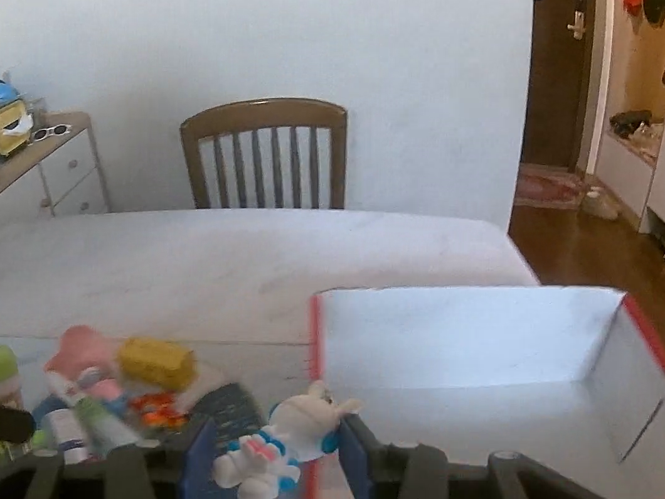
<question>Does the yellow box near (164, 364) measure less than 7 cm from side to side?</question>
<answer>Yes</answer>
